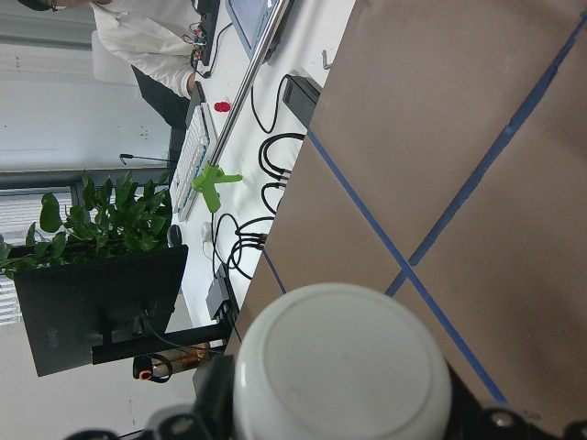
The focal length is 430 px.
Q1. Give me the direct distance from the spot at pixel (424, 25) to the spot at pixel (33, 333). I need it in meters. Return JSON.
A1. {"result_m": 0.936}

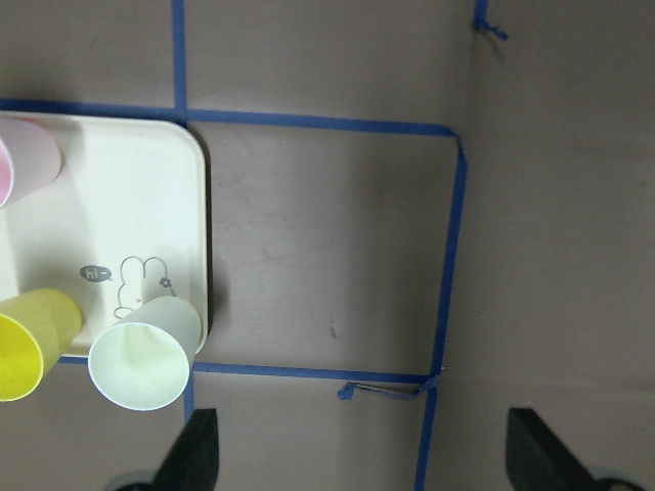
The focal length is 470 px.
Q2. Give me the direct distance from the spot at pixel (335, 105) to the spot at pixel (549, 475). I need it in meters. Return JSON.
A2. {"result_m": 0.331}

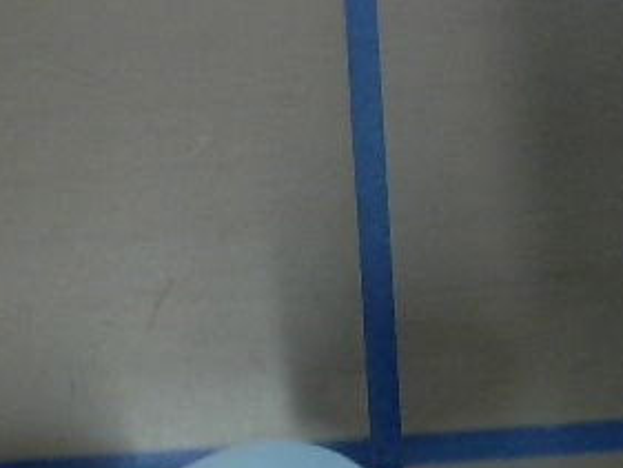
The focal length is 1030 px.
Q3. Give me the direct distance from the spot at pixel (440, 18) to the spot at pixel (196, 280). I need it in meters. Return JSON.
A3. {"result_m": 0.111}

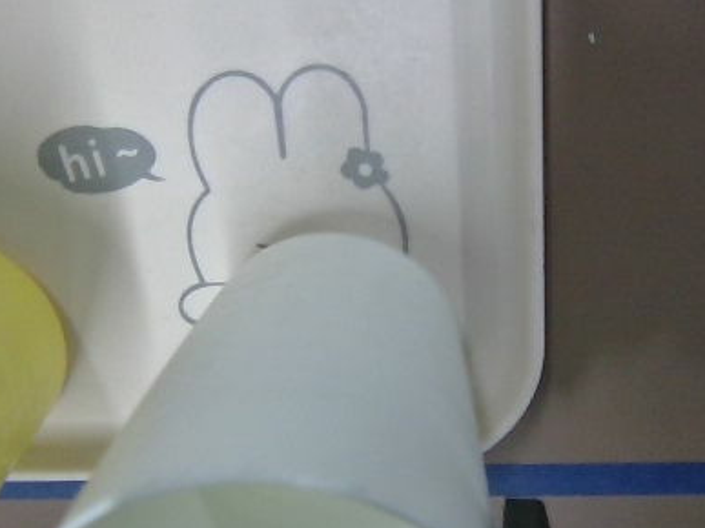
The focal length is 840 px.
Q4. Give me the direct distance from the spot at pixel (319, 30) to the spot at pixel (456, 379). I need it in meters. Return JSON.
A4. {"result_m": 0.082}

